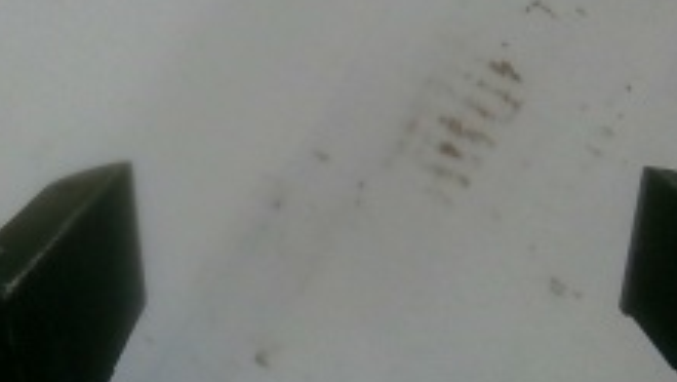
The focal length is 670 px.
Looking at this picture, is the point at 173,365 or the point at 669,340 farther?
the point at 173,365

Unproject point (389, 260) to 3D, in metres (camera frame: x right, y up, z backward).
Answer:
(0.024, -0.033, -0.320)

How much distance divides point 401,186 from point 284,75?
0.256 feet

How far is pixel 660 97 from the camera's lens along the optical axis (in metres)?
0.31

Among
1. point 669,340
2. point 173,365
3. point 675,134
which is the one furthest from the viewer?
point 173,365

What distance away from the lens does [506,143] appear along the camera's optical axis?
0.32 meters

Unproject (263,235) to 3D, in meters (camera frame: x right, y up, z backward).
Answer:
(-0.037, -0.022, -0.326)

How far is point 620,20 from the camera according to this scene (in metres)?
0.31

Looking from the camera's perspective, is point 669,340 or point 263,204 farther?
point 263,204

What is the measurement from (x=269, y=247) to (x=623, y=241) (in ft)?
0.54

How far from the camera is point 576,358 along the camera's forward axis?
312 mm

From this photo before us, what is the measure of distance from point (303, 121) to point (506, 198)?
103 mm

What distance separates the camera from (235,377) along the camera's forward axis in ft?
1.07

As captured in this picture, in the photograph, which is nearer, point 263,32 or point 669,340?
point 669,340

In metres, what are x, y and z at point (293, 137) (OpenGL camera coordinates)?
(-0.022, 0.026, -0.325)

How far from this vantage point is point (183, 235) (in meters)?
0.33

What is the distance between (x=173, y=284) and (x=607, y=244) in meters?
0.21

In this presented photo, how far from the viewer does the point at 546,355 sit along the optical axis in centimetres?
31.4

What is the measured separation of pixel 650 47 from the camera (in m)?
0.31

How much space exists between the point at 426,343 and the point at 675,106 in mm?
158

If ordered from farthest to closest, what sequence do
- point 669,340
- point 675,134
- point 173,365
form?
point 173,365 → point 675,134 → point 669,340

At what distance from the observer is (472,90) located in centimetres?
31.6
